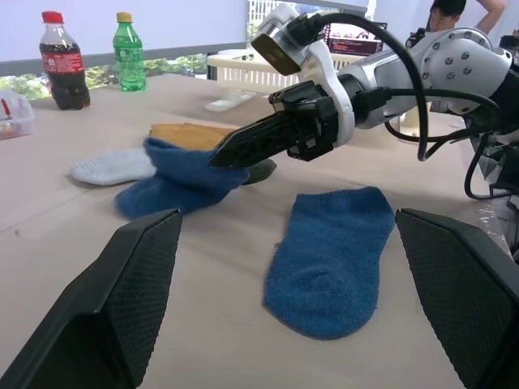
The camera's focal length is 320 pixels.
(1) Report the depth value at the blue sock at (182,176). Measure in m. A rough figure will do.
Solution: 0.31 m.
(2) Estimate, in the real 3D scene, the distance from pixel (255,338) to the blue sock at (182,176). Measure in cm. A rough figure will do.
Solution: 17 cm.
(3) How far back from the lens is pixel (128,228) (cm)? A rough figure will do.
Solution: 8 cm.
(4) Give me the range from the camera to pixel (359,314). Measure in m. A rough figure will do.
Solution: 0.20 m.
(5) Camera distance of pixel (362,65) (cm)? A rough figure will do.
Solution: 27 cm.
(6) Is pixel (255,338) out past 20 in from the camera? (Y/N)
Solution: N.
